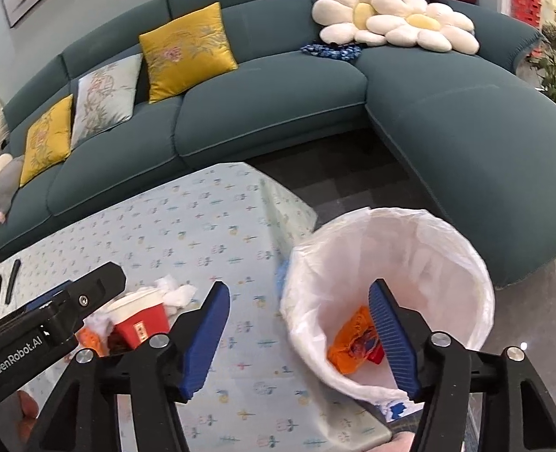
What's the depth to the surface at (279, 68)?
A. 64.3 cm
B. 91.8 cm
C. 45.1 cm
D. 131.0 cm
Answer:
B.
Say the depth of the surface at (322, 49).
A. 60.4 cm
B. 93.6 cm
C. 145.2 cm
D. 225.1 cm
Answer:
B.
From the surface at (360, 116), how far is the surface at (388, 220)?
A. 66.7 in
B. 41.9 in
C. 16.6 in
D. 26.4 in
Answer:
D.
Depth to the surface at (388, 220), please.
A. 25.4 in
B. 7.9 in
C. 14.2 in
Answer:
C.
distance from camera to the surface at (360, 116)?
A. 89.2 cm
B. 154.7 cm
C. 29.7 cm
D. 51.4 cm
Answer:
A.
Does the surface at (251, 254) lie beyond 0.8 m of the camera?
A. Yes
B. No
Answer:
B.
